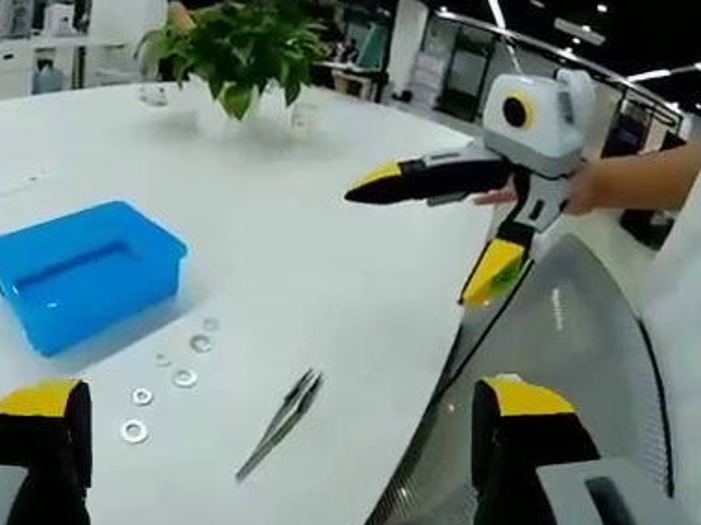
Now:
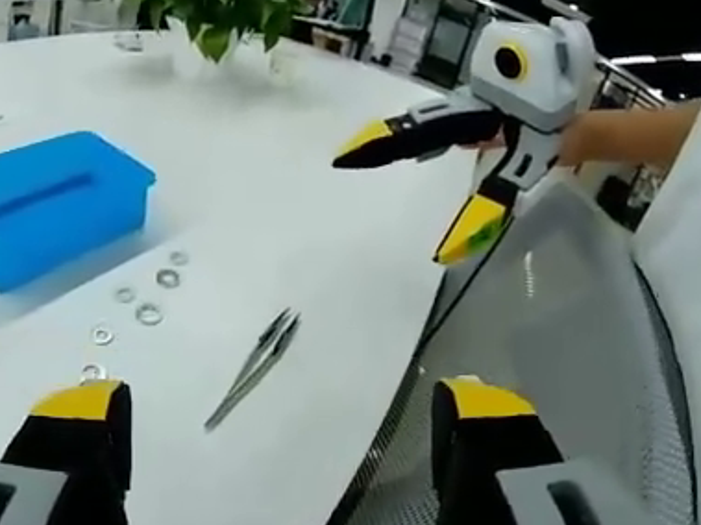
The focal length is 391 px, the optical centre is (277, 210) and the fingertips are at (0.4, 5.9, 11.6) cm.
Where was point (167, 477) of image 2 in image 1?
[201, 522]
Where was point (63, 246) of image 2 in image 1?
[103, 315]
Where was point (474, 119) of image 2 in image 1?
[484, 167]
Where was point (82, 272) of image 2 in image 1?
[121, 338]
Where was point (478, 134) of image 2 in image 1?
[488, 182]
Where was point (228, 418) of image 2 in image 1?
[256, 469]
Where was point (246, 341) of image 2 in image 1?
[273, 400]
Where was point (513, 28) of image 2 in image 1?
[520, 76]
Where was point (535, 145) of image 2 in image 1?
[546, 190]
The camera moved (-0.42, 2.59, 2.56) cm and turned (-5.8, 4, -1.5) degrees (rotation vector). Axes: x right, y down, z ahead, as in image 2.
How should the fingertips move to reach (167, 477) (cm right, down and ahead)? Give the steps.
In image 1: (201, 522)
Lens distortion: too large to triangulate
Depth ≈ 16.6 cm
Right of the camera ≈ -5.8 cm
Down from the camera ≈ 14.2 cm
Offset = (right, down, depth) - fingertips = (-5.8, 14.2, 16.6) - (0.4, 5.9, 11.6) = (-6.2, 8.3, 5.0) cm
Would the fingertips close on that exact spot? no
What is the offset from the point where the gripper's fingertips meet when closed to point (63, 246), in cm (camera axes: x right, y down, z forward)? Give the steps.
In image 1: (103, 315)
Lens distortion: too large to triangulate
Depth ≈ 26.9 cm
Right of the camera ≈ -16.5 cm
Down from the camera ≈ 2.8 cm
Offset = (right, down, depth) - fingertips = (-16.5, 2.8, 26.9) - (0.4, 5.9, 11.6) = (-16.9, -3.1, 15.3) cm
Would the fingertips close on that exact spot? no
